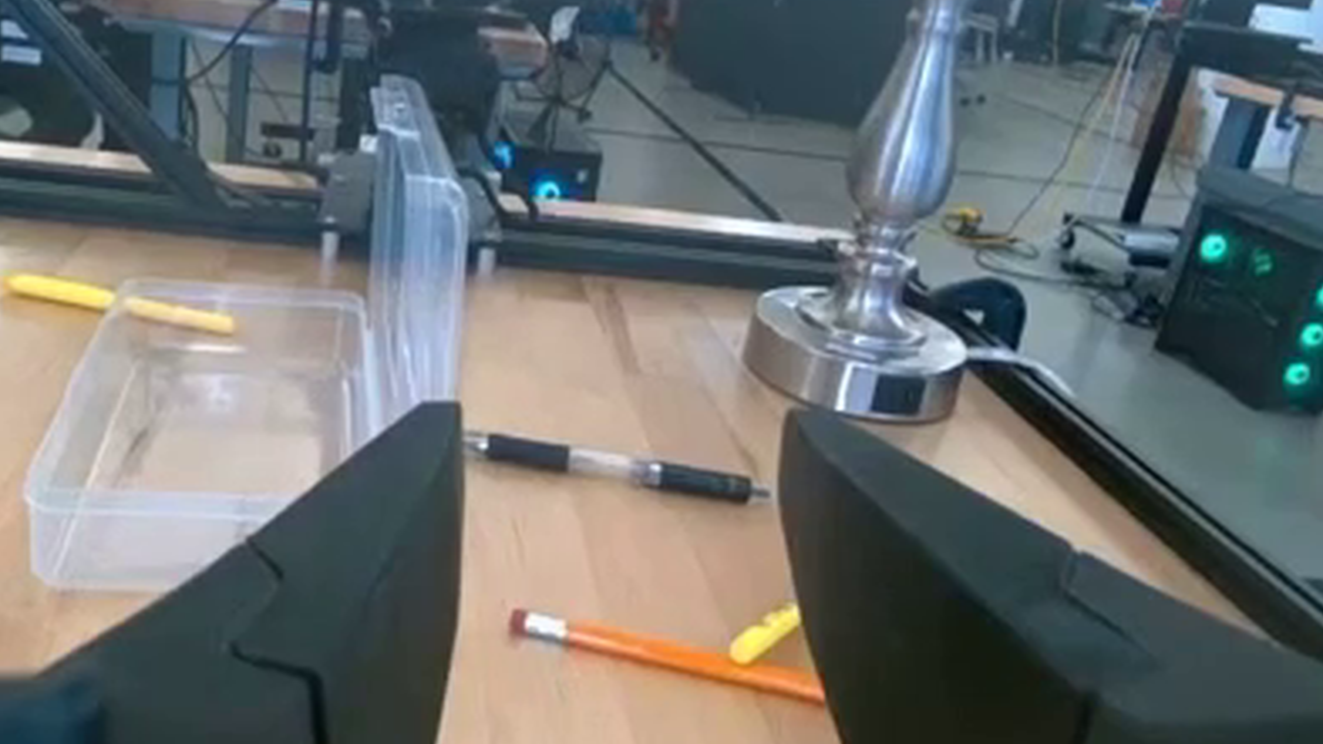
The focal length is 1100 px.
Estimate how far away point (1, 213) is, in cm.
73.3
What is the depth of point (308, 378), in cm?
56.6
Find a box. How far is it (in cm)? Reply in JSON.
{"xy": [203, 425], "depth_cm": 50.5}
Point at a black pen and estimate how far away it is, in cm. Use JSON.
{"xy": [516, 452], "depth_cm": 51.3}
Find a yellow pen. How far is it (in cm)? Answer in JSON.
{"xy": [38, 287], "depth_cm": 61.7}
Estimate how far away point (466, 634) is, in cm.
39.3
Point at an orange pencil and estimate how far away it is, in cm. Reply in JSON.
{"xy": [698, 661], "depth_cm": 39.0}
